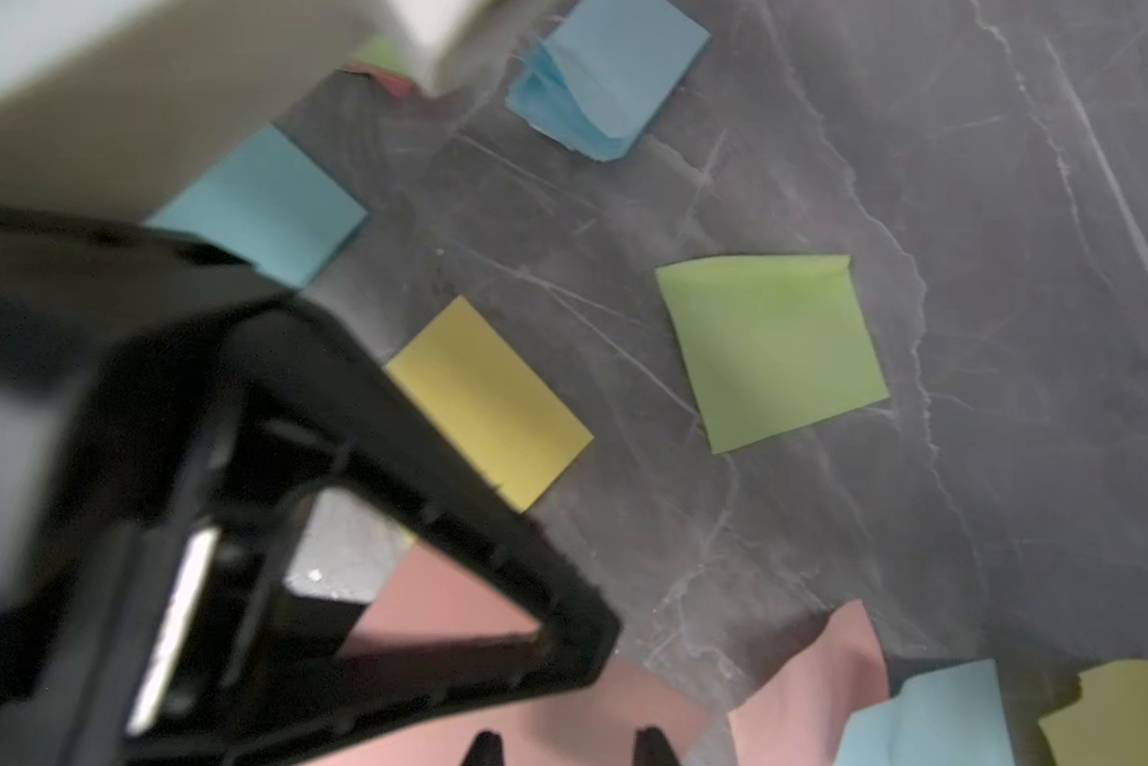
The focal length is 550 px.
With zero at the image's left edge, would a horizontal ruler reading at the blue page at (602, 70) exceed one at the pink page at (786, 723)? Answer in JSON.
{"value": "no"}

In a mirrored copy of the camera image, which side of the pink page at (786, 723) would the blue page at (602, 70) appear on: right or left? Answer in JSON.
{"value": "right"}

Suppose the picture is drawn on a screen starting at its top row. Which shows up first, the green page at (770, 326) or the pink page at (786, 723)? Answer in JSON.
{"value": "the green page"}

